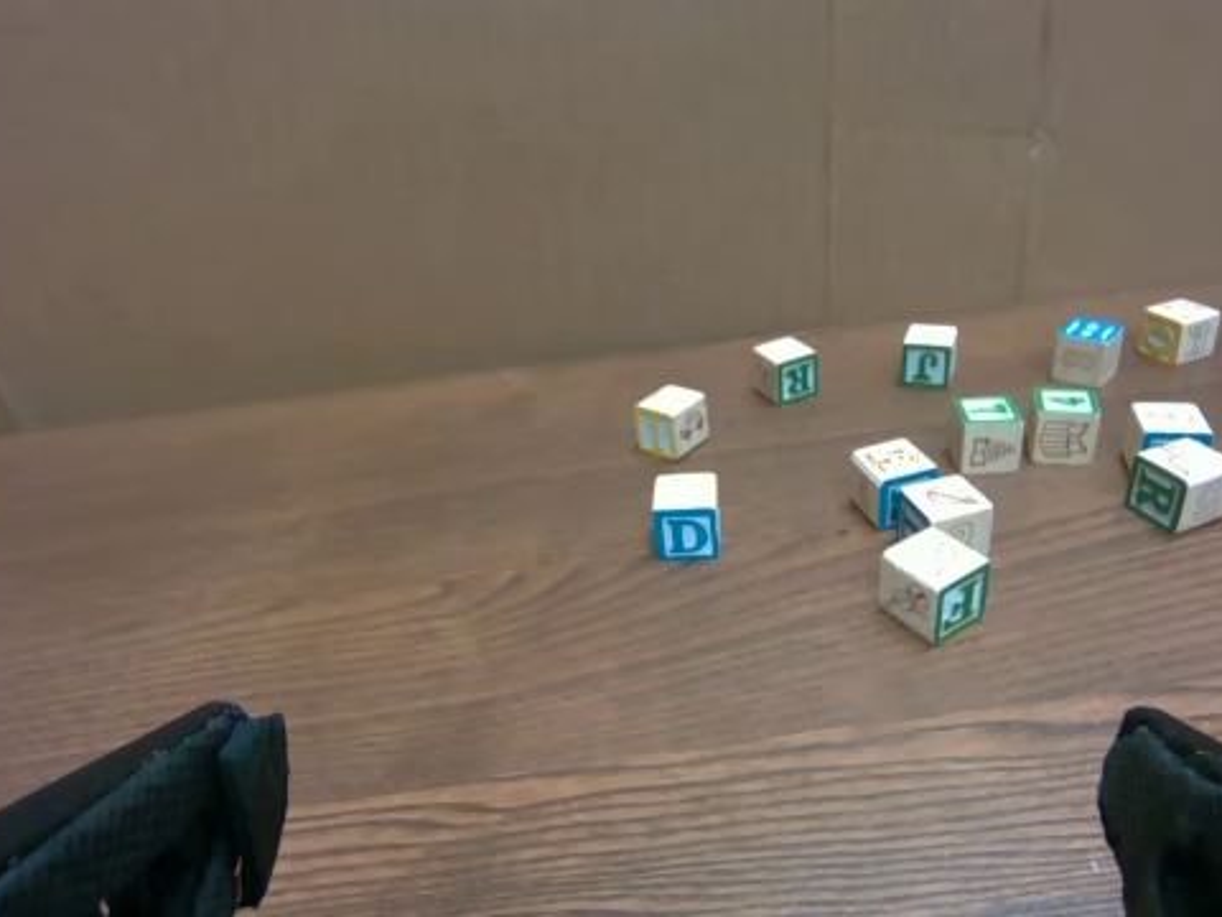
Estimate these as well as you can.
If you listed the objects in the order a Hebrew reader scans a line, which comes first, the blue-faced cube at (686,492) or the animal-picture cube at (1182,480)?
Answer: the animal-picture cube
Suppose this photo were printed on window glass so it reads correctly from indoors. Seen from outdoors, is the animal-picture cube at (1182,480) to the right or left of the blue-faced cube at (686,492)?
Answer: left
